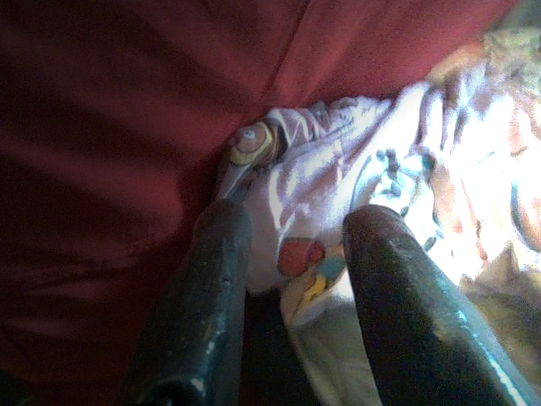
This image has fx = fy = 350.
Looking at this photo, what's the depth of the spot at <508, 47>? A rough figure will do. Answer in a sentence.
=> Its depth is about 995 millimetres.
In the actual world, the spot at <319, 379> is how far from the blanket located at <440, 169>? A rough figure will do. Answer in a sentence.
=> It comes to 320 millimetres.
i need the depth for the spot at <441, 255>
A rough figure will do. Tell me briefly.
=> 379 millimetres, roughly.
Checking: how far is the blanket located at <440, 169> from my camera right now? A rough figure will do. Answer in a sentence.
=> It's about 431 millimetres away.
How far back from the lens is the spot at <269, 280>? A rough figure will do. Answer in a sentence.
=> I'd say 401 millimetres.
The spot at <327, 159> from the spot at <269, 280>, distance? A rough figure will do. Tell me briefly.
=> Looks like 162 millimetres.
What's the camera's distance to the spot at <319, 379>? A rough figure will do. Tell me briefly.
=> Maybe 459 millimetres.
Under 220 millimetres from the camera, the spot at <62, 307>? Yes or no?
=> no
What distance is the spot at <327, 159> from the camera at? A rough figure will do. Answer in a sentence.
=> The spot at <327, 159> sits about 415 millimetres away.
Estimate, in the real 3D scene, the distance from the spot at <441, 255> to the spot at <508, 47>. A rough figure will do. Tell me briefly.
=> Looks like 952 millimetres.
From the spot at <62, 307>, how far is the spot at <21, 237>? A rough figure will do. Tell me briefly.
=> Around 125 millimetres.
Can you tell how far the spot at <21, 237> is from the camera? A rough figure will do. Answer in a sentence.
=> The spot at <21, 237> sits about 240 millimetres away.
